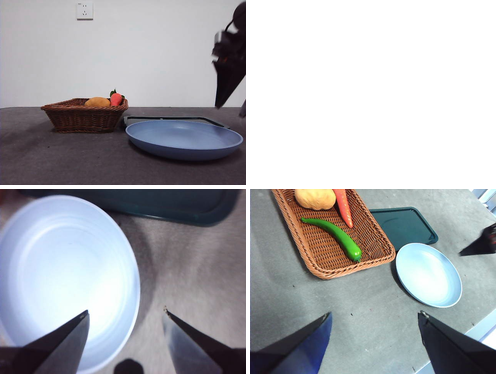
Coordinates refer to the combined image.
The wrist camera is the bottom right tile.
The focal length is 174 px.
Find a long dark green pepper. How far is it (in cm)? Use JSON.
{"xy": [336, 235], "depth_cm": 38.9}
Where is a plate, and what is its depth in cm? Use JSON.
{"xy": [428, 275], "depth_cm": 47.8}
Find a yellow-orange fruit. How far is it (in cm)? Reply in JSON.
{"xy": [314, 198], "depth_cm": 39.2}
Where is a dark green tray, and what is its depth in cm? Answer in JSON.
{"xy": [403, 225], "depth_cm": 55.0}
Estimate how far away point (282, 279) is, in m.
0.329
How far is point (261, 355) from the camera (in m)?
0.062
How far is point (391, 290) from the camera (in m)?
0.410
